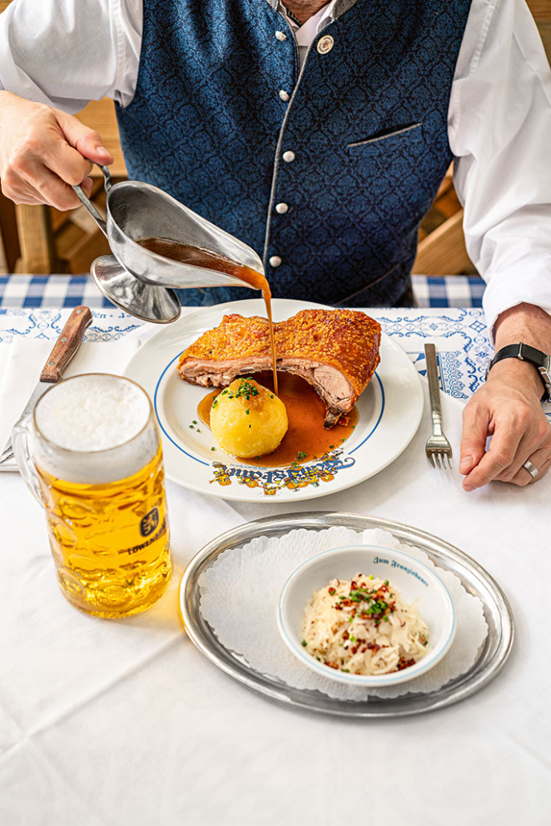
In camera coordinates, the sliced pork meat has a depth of 106.0 centimeters.
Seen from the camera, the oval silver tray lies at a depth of 75.1 centimeters.
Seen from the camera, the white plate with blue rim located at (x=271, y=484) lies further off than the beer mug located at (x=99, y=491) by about 19.8 centimeters.
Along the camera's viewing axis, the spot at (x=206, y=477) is 92.3 centimeters out.
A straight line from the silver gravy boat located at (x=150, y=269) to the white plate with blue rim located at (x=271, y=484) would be 22.3 centimeters long.
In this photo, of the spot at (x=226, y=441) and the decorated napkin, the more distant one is the spot at (x=226, y=441).
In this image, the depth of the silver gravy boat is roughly 86.8 centimeters.
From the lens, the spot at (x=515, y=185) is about 118.0 centimeters away.
